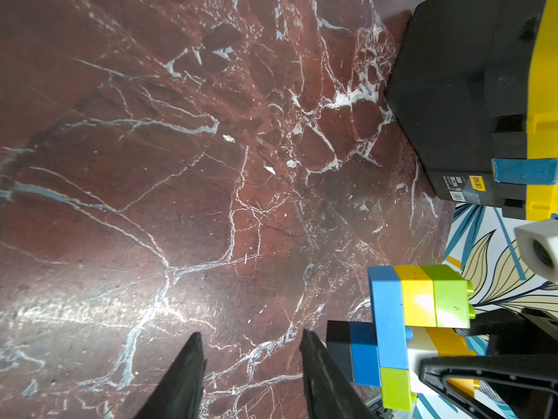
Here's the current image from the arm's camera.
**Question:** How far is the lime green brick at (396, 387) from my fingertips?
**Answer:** 15.1 centimetres

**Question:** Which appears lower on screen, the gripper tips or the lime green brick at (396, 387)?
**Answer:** The lime green brick at (396, 387)

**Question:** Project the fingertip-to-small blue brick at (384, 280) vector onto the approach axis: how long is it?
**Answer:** 6.8 centimetres

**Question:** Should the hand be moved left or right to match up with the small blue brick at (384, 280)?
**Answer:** Right

